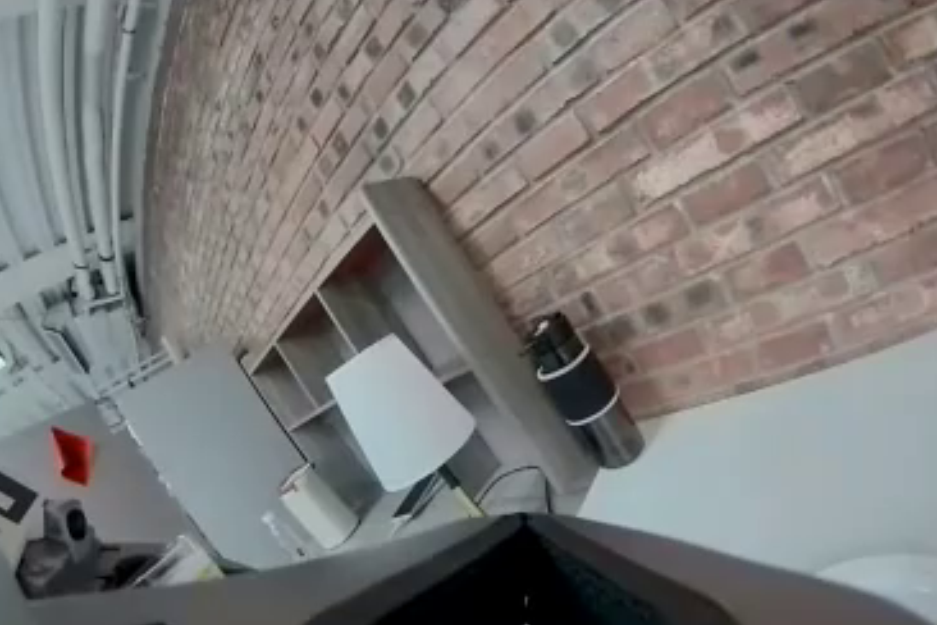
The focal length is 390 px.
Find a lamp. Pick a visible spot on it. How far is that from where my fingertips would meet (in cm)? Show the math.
Where the fingertips would meet: at (502, 508), depth ≈ 10.7 cm
Lamp: at (408, 426), depth ≈ 46.6 cm
Forward = object depth − fingertip depth = 46.6 − 10.7 = 35.9 cm
Right of the fingertips ≈ -14.1 cm
Down from the fingertips ≈ 7.3 cm
Straight-line distance = √(forward² + right² + down²) = √(35.9² + (-14.1)² + 7.3²) = 39.3 cm
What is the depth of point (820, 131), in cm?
36.2
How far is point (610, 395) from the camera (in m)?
0.546
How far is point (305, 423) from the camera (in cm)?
111.8
